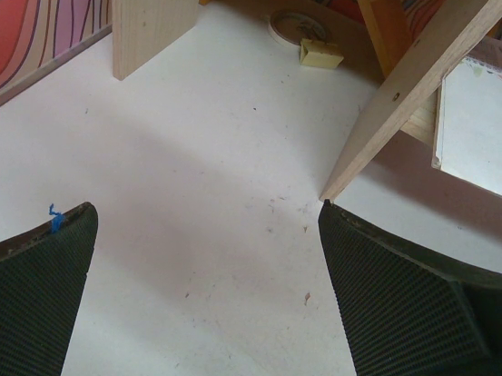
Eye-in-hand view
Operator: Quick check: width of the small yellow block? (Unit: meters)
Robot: Around 0.03 m.
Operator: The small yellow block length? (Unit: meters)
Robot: Around 0.06 m.
